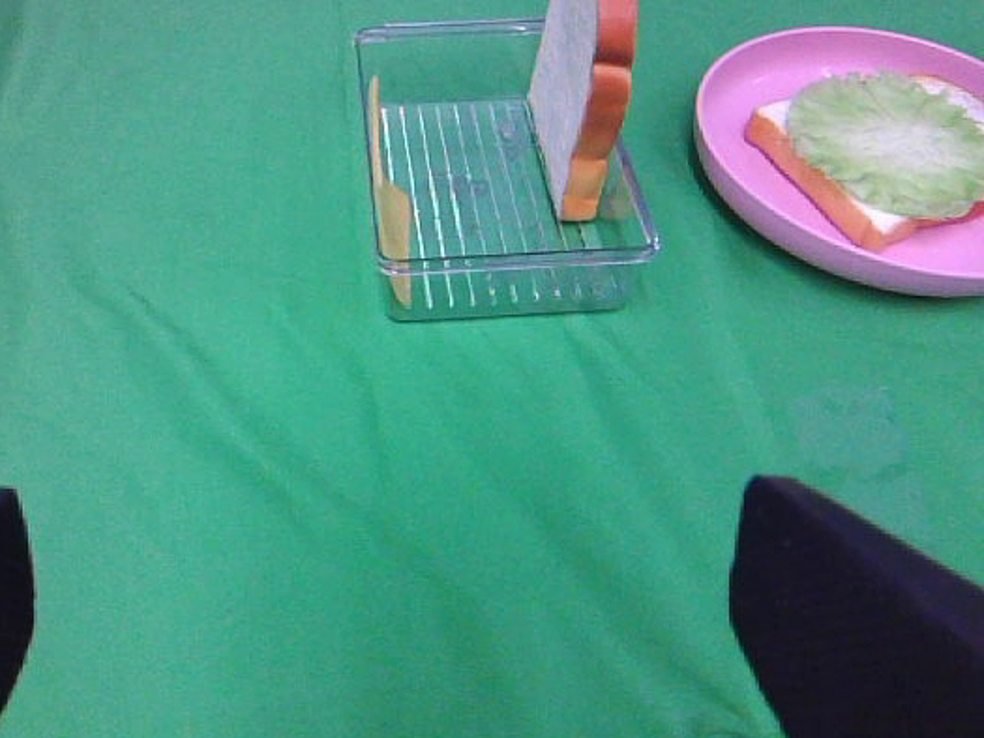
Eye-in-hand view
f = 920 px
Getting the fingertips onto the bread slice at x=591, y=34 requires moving 103 mm right, 36 mm up and 346 mm forward.
